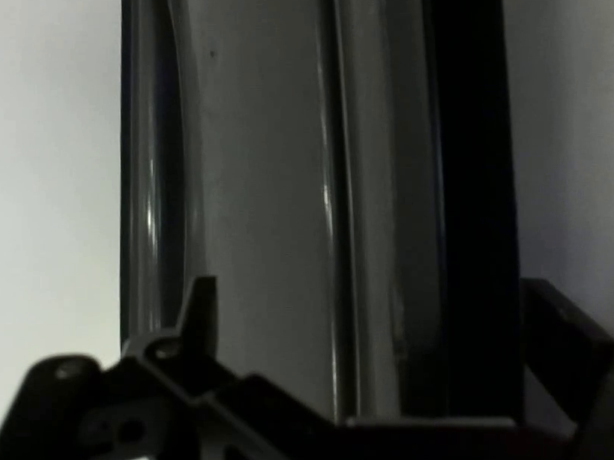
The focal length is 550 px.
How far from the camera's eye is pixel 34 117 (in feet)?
2.032

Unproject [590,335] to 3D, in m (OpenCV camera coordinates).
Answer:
(0.064, 0.024, 0.132)

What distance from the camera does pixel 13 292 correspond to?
590 millimetres

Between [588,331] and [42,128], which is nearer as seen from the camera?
[588,331]

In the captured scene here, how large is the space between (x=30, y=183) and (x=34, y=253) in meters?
0.081

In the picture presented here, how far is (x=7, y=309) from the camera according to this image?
0.586 metres

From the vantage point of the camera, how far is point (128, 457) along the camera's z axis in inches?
4.41

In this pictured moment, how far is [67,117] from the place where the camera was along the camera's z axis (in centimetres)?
63.4

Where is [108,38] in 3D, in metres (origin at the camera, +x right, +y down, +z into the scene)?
(-0.245, -0.237, 0.663)

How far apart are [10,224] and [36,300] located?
3.60 inches

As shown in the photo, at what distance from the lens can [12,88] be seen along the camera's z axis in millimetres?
612

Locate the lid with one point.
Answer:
(263,189)

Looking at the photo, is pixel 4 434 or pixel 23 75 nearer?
pixel 4 434

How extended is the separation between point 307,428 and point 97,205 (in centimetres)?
60.9

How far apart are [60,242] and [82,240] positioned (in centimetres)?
2.4

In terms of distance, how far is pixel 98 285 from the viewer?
2.054 ft

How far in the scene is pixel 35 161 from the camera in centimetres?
61.4

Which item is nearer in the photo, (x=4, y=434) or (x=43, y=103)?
(x=4, y=434)
